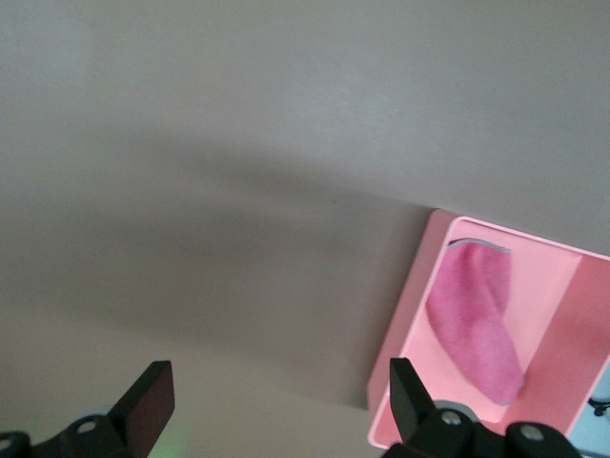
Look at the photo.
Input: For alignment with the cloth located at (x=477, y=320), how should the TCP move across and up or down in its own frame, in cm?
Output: It's 24.7 cm to the right and 10.2 cm down in the gripper's frame.
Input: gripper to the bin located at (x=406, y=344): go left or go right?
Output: Going by the photo, right.
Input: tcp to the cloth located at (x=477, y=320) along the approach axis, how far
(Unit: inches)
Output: It's 12.9 in.
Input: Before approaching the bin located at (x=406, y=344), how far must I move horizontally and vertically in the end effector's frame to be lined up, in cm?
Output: The in-plane displacement from the gripper axis to the bin located at (x=406, y=344) amounts to 13.4 cm to the right and 11.1 cm down.
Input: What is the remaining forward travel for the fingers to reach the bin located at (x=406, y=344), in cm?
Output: Roughly 27.0 cm ahead of the tips.
